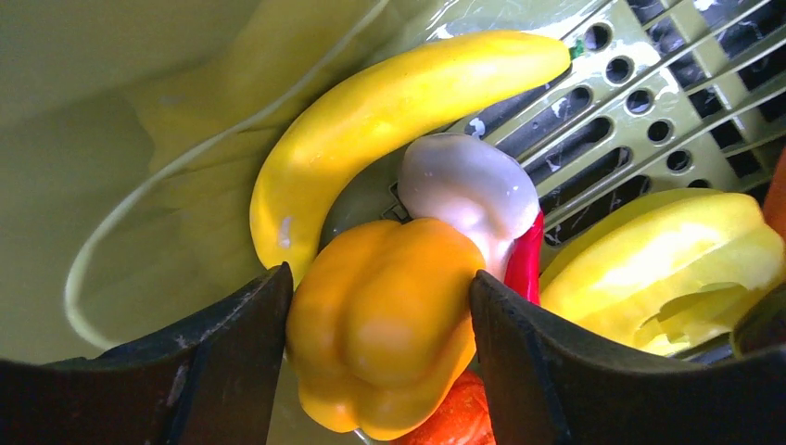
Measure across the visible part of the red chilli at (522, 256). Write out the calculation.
True size ≈ 1.2 cm
Opposite edges: (509, 256), (540, 257)
Size in the image = √((540 - 509)² + (257 - 256)²) = 31 px
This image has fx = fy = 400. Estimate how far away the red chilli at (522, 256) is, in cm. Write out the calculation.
Distance from the camera = focal length · true size / size in the image = 400 · 1.2 / 31 = 15.5 cm
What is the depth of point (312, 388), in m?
0.13
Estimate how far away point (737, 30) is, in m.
0.15
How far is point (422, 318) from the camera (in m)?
0.12
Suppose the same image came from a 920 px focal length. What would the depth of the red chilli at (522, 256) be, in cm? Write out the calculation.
Distance from the camera = focal length · true size / size in the image = 920 · 1.2 / 31 = 35.6 cm
